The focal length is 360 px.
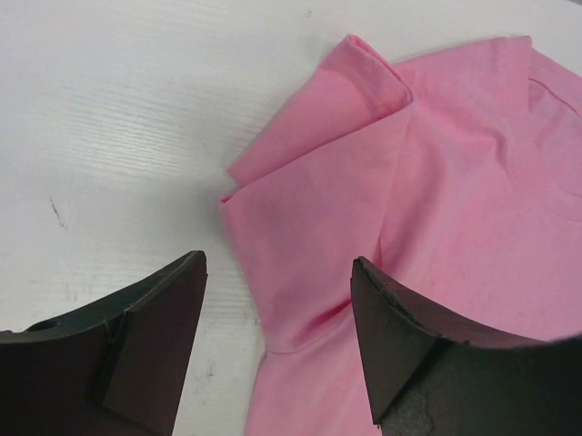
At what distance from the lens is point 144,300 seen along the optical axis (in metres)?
0.093

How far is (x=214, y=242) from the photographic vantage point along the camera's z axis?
0.683ft

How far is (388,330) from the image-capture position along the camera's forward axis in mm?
92

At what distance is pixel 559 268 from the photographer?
0.277 metres

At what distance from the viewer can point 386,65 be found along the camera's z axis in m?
0.202

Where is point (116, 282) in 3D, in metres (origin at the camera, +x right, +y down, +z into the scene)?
(-0.096, 0.034, 0.199)

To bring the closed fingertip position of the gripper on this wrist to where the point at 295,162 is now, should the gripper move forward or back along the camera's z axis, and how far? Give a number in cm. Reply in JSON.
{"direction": "forward", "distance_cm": 5.9}

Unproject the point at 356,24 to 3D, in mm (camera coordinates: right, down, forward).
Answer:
(39, -115, 206)

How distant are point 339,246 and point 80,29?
183 mm

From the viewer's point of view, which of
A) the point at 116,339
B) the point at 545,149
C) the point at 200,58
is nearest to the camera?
the point at 116,339

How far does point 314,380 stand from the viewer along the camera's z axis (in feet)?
0.803

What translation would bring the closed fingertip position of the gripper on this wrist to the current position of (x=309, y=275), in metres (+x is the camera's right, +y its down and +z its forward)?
(0.018, 0.017, 0.078)

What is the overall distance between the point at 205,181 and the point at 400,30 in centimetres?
14.7

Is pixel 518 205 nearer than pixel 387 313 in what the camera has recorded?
No

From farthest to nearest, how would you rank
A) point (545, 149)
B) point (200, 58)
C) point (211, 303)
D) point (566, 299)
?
point (566, 299), point (545, 149), point (211, 303), point (200, 58)

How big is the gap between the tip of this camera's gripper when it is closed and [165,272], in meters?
0.048

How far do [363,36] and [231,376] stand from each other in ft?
0.730

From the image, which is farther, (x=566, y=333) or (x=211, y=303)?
(x=566, y=333)

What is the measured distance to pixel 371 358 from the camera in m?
0.110

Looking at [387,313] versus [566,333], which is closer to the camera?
[387,313]

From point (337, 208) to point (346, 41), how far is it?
95mm

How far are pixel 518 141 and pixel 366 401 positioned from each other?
0.211m

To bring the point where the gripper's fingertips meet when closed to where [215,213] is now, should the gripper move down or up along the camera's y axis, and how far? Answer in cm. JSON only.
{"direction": "up", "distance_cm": 2.2}

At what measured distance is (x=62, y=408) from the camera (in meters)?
0.062

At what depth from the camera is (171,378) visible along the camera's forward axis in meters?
0.110

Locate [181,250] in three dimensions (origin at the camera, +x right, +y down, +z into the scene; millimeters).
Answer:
(-61, 16, 204)

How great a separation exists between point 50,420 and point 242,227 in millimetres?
152
